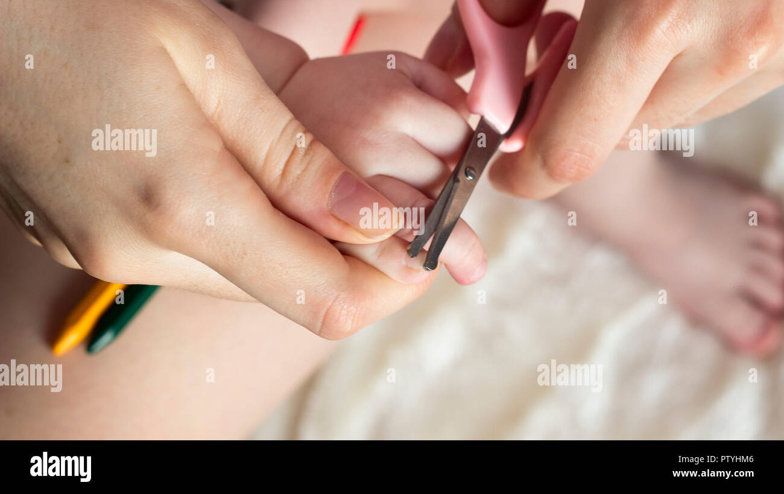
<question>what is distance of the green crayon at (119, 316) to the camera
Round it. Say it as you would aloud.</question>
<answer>Twenty-six centimetres.</answer>
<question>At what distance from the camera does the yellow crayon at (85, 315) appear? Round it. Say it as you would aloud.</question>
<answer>Twenty-five centimetres.</answer>
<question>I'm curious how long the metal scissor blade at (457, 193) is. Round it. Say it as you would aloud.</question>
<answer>Four centimetres.</answer>
